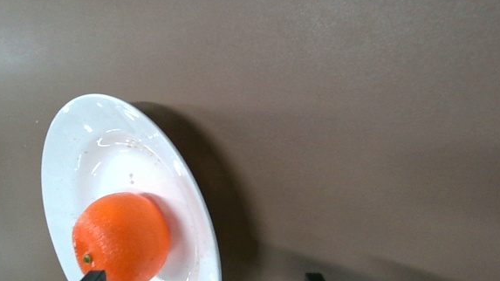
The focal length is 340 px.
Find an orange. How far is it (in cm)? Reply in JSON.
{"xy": [120, 236], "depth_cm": 23.1}
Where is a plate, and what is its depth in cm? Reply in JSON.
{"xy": [103, 149], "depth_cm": 29.0}
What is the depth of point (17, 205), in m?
0.469
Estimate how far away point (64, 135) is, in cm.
29.1
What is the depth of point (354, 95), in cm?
17.1
